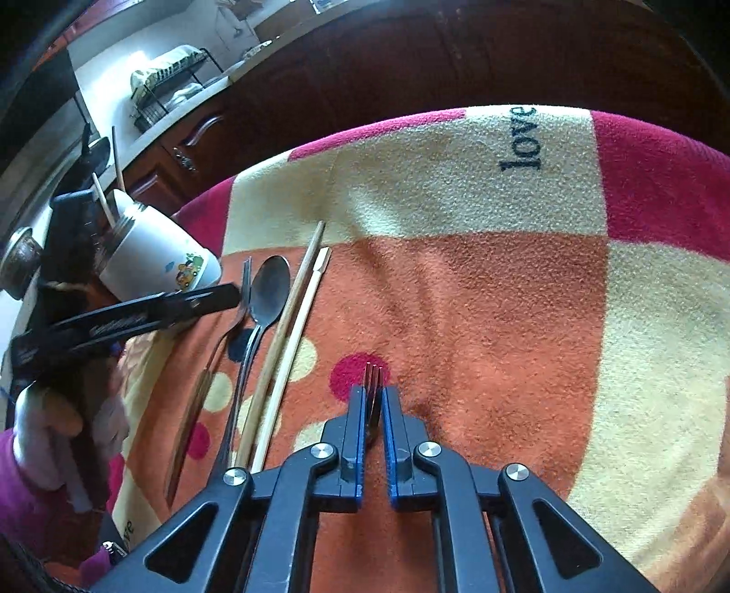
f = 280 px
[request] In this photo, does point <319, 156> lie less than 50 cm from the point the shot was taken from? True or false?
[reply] True.
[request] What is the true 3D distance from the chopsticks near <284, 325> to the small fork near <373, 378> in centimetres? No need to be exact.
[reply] 7 cm.
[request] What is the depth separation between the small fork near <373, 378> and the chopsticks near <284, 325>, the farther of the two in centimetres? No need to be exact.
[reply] 4 cm.
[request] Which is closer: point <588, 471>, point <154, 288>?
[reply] Point <588, 471>.
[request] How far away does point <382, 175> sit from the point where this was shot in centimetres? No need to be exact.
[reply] 18 cm.
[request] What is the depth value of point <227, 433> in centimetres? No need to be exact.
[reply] 16 cm.
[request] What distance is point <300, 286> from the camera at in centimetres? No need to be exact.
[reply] 19 cm.
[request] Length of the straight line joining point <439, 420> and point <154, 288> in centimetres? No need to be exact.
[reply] 26 cm.
